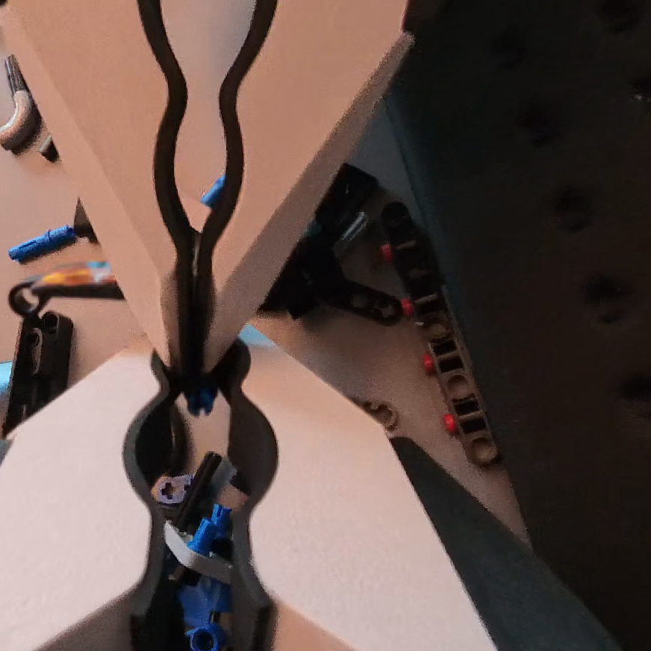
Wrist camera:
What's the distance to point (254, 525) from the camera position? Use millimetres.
About 77 mm.
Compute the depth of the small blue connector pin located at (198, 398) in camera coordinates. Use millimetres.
About 123 mm.
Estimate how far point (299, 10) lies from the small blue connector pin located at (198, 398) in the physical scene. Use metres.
About 0.072 m.
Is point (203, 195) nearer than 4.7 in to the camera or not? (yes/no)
No.
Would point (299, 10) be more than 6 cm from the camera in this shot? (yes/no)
Yes.
